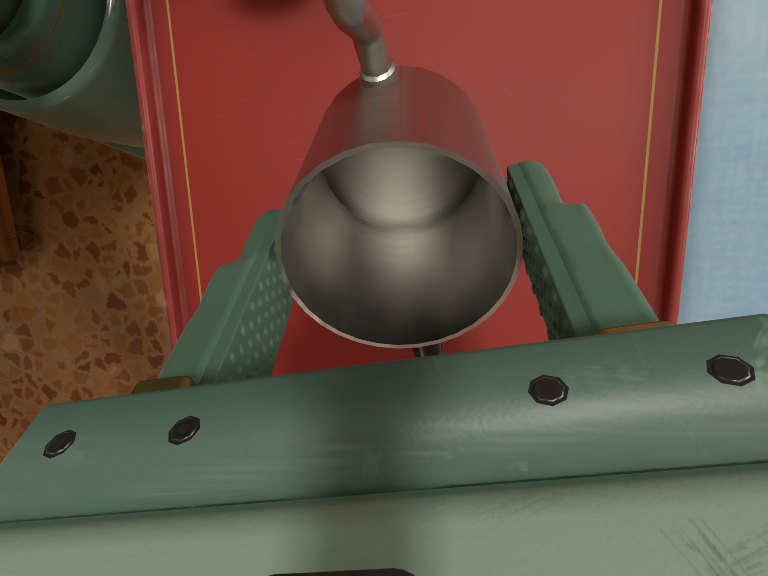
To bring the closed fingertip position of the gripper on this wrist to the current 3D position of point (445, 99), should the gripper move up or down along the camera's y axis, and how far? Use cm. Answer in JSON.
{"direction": "up", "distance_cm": 3.4}

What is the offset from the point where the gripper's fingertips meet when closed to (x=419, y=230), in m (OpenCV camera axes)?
(0.011, -0.001, 0.052)

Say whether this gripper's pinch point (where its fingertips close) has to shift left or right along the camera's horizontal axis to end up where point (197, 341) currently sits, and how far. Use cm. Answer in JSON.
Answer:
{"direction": "left", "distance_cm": 4.6}

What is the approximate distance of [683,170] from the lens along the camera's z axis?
25.4cm

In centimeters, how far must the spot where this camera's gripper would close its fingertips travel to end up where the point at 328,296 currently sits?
3.6

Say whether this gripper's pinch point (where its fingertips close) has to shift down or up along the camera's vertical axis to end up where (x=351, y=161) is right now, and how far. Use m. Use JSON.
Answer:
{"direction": "up", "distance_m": 0.027}

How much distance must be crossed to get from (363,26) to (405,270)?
9.0 centimetres

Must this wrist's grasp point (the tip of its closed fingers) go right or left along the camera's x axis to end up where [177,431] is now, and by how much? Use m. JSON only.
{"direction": "left", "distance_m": 0.034}

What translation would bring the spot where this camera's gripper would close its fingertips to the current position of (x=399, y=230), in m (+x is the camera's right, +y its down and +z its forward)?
(0.002, -0.001, 0.054)

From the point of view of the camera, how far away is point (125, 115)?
0.675 meters

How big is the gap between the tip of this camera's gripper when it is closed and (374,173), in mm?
47

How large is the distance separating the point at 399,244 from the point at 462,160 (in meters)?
0.087

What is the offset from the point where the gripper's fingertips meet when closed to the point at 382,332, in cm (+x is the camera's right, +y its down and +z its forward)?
(-0.5, 3.8, 0.3)

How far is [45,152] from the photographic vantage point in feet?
3.858

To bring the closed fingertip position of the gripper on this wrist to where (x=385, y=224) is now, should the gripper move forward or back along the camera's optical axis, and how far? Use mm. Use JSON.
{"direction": "forward", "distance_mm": 54}

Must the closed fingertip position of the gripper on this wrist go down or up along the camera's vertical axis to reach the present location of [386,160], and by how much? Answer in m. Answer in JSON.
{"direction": "up", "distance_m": 0.027}

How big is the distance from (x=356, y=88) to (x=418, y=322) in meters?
0.081

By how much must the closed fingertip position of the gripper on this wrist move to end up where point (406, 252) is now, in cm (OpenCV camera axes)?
(0.4, 0.9, 4.0)

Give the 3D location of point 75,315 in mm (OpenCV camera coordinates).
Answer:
(-835, 74, 1265)

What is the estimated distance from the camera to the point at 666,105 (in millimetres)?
257
